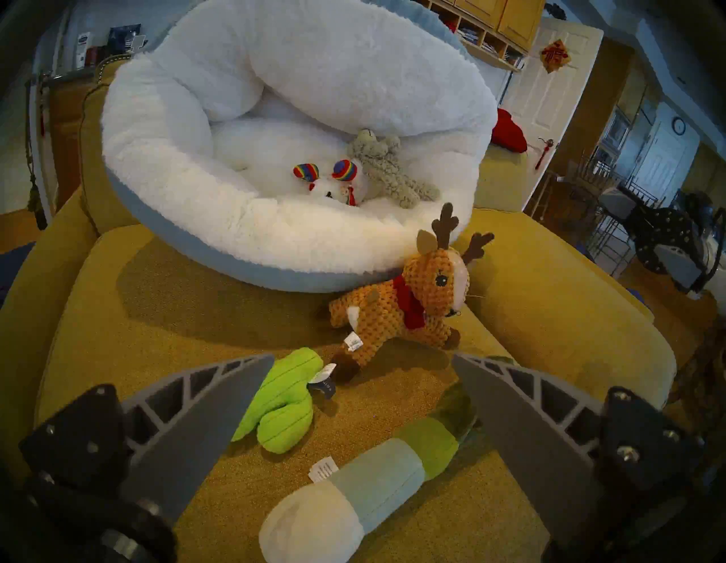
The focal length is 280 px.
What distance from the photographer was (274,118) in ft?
1.342

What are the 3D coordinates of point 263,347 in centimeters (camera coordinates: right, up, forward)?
(-10.1, -6.7, 27.6)

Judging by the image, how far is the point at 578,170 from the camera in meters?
2.651

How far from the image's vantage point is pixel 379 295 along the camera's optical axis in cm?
26.9

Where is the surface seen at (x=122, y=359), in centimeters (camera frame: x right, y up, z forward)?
(-23.1, -7.4, 22.9)

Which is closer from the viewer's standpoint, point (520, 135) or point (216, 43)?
point (216, 43)

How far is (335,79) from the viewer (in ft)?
0.944

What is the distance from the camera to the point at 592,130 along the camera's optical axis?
8.121 ft

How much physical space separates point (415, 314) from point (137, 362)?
27.6 cm

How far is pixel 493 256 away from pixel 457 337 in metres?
0.320

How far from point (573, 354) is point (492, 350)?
0.163 meters

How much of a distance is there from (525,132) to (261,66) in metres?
2.817

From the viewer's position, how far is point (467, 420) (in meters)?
0.213

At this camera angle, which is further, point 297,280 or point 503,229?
point 503,229

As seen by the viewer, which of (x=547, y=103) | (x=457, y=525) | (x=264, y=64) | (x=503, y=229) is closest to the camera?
(x=457, y=525)

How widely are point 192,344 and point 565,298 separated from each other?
0.629 meters

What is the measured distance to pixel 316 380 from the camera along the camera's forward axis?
230 millimetres

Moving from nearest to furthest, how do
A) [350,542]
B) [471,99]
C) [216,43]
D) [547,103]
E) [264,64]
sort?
[350,542] → [216,43] → [264,64] → [471,99] → [547,103]

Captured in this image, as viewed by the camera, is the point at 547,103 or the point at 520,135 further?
the point at 547,103

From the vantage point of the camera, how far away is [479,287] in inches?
19.34

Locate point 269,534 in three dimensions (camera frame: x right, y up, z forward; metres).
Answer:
(-0.053, -0.143, 0.132)

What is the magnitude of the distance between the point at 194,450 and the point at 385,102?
38.3cm

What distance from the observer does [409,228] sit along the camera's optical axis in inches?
12.59
